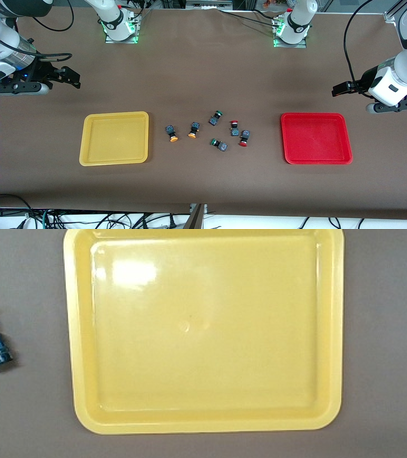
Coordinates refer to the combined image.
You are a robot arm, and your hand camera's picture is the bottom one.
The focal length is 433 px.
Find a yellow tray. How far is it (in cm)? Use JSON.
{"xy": [204, 415], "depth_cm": 56.3}
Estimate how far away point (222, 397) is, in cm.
56.8
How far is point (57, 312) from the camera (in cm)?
55.3
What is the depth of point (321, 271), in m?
0.538
